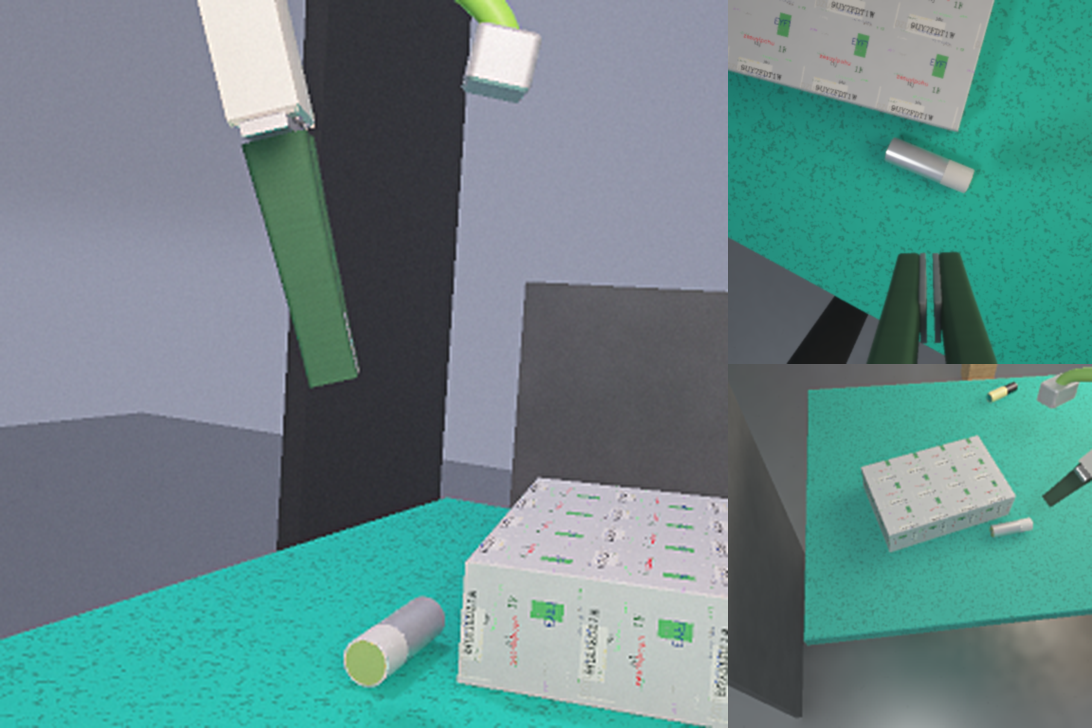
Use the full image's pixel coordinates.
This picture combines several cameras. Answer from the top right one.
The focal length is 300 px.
true distance the battery @ (x=929, y=165) to the spot at pixel (x=778, y=125) (centimeters) ... 13.8
viewer distance to the spot at pixel (x=817, y=151) (centimeters) ... 26.3
the battery @ (x=929, y=165) camera range (centimeters) ... 23.1
distance from camera to the spot at pixel (x=778, y=125) (centimeters) ... 26.4
dist the spot at pixel (x=733, y=82) to the spot at pixel (x=861, y=173) (centimeters) ... 13.3
